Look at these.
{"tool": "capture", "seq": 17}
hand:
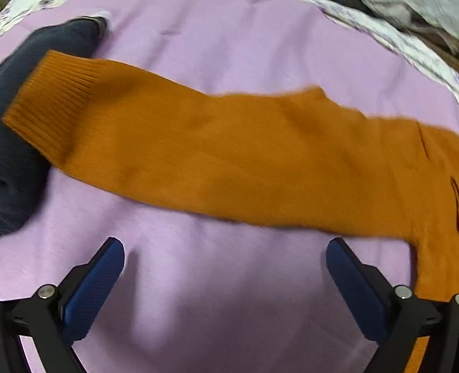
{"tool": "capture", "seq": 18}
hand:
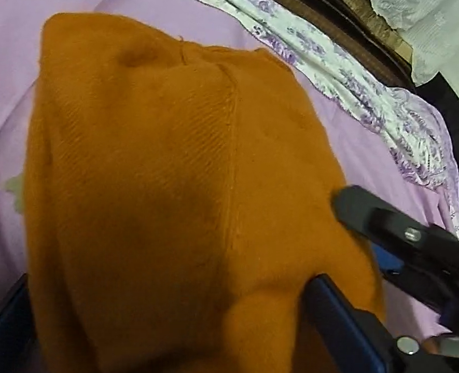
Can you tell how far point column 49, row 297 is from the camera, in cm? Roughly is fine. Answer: 8
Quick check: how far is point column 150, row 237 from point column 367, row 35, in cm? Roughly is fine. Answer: 70
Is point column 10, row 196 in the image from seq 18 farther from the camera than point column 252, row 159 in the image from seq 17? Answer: no
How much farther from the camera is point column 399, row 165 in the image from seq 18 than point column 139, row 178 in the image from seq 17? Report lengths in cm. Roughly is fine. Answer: 27
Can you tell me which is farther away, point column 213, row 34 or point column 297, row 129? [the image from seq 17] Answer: point column 213, row 34
